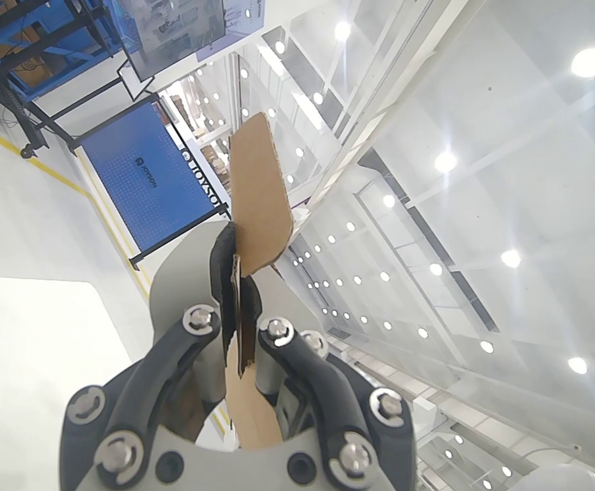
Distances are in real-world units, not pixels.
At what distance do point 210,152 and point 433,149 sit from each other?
13.443ft

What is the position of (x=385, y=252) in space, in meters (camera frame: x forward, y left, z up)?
(6.235, -1.641, -0.143)

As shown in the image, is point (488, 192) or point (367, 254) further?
point (367, 254)

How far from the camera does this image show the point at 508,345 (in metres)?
4.959

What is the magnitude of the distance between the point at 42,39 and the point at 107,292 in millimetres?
1816

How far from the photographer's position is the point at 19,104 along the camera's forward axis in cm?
182.5

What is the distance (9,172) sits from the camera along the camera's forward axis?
157.5 cm

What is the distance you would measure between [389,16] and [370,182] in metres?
2.664

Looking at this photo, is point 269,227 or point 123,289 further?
point 123,289

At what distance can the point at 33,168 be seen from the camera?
6.331ft

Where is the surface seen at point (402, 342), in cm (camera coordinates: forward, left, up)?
(722.2, -227.7, -212.6)

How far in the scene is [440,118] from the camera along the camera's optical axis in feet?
12.842

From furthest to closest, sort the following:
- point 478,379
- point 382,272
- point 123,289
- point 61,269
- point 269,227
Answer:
1. point 382,272
2. point 478,379
3. point 123,289
4. point 61,269
5. point 269,227

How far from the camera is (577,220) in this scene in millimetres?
3360

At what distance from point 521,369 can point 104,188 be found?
6.148 metres

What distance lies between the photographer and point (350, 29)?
153.16 inches

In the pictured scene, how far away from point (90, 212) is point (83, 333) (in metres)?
2.675

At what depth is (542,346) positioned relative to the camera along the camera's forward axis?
4470mm

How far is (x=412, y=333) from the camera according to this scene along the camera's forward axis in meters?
6.899

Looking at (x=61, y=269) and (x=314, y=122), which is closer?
(x=61, y=269)

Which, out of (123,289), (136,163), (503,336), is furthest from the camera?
(503,336)

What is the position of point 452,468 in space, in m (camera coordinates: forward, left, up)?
(5.907, -2.845, -4.076)

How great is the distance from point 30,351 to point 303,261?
24.482 feet
